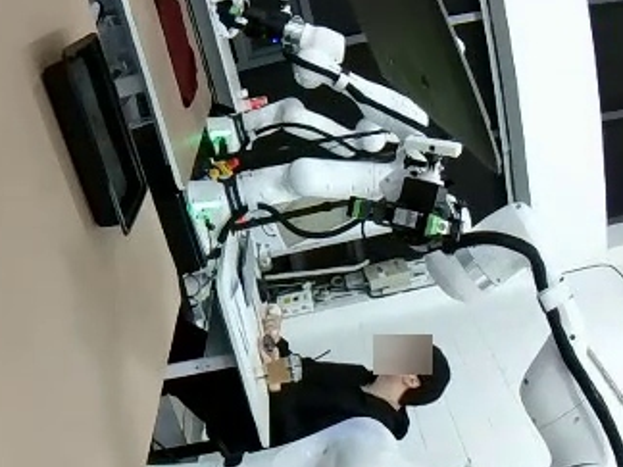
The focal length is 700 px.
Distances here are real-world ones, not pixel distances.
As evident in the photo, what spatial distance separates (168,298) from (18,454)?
0.493 metres

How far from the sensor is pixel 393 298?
4968 mm

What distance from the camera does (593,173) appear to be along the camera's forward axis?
173.49 inches

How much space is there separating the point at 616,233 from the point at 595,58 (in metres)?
1.202

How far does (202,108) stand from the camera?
240.1 cm

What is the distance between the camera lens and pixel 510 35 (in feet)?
13.386

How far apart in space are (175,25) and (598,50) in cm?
300.0

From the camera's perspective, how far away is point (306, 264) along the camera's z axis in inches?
204.86

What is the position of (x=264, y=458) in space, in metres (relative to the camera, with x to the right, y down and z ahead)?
(-0.060, 0.297, 0.889)

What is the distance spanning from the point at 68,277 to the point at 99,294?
0.227 feet

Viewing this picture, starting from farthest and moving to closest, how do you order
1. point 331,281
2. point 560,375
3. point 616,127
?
point 331,281 → point 616,127 → point 560,375

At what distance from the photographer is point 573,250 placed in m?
4.625

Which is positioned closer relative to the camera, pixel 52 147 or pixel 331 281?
pixel 52 147

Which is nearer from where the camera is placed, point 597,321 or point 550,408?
point 550,408

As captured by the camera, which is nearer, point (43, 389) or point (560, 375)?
point (43, 389)

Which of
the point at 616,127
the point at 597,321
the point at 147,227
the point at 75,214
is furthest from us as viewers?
the point at 616,127

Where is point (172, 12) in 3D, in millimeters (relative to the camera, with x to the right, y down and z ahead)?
(-445, -734, 2190)

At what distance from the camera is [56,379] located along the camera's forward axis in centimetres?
47.0

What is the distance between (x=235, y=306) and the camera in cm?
209.0

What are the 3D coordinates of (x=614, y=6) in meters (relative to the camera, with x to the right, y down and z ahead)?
(1.919, -1.450, 3.982)

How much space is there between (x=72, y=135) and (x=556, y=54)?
405.9cm

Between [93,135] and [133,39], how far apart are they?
109.5 cm

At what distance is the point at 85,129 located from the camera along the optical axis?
23.77 inches
